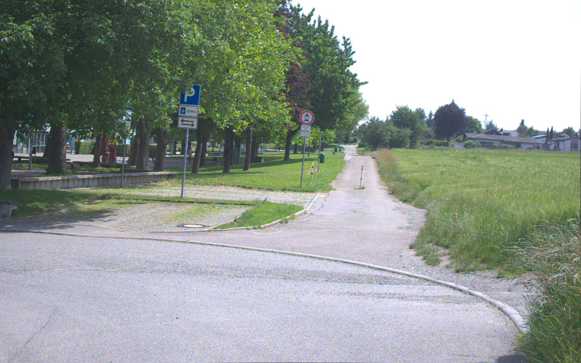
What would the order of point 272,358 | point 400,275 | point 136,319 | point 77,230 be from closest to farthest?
1. point 272,358
2. point 136,319
3. point 400,275
4. point 77,230

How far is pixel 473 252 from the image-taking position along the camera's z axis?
16407mm

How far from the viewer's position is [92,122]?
30322mm

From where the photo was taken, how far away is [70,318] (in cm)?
1036

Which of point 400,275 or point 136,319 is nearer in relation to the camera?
point 136,319

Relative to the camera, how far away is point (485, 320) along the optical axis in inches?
415

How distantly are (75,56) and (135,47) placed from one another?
237 cm

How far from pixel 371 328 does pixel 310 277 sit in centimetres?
453

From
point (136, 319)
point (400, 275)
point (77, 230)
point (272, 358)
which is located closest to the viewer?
point (272, 358)

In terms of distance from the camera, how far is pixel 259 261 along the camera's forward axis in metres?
16.8

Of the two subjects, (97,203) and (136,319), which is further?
(97,203)

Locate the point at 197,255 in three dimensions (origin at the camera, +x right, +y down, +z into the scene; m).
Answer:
(-1.57, 1.32, 17.78)

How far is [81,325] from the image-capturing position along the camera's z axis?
32.8 feet

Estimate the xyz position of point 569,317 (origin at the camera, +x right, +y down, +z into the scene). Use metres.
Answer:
(1.92, 0.95, 7.07)

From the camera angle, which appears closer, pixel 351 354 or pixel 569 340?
pixel 569 340

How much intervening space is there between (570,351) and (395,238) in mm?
15521

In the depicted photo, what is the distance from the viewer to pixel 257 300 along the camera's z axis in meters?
11.9

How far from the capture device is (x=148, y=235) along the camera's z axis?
72.0 ft

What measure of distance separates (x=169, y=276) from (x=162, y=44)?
11.8m

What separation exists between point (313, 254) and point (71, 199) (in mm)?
12278

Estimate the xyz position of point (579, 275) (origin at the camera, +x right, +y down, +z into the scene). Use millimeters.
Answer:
(1858, 616, 6616)

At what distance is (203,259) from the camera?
1718cm

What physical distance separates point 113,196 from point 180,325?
20.7m
